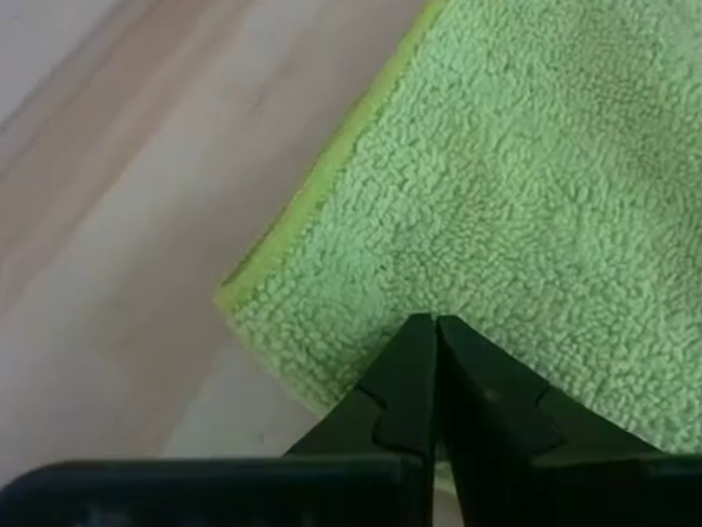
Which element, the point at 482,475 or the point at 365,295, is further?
the point at 365,295

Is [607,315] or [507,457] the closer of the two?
[507,457]

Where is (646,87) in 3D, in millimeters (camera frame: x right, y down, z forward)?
(68, -41, 118)

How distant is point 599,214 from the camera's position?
112mm

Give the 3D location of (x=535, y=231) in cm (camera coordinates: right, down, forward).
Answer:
(3.9, -0.7, 11.1)

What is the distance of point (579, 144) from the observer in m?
0.117

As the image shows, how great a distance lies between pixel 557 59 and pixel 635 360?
0.071 meters

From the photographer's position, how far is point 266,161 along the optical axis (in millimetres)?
129

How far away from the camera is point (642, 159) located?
11.5 cm

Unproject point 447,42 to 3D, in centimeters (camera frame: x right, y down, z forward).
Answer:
(2.2, -5.1, 12.1)

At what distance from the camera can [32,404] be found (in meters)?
0.114

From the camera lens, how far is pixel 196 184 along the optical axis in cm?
12.8

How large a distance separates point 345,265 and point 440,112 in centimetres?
4.1

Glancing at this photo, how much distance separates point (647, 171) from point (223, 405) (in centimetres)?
10.4

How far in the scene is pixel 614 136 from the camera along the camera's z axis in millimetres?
117

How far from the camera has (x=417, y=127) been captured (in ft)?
0.383

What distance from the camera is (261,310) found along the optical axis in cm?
10.5

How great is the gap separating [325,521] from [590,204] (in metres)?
0.099

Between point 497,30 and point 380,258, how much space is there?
6.2 cm

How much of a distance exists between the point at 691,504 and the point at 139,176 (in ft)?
0.408

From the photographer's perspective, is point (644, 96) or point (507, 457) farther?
point (644, 96)
